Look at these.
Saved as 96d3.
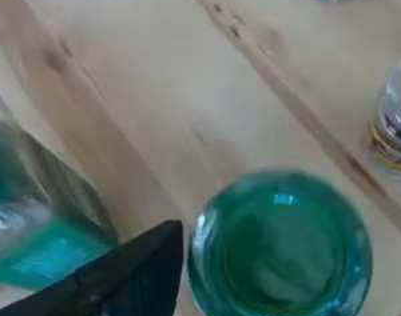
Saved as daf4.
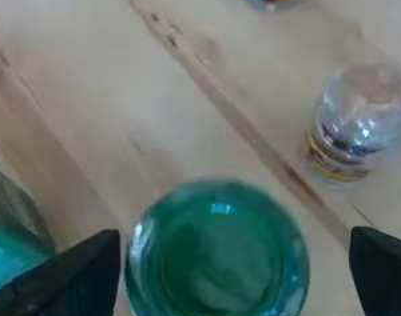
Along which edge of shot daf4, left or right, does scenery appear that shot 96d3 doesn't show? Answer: Right
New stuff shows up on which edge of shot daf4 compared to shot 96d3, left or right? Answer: Right
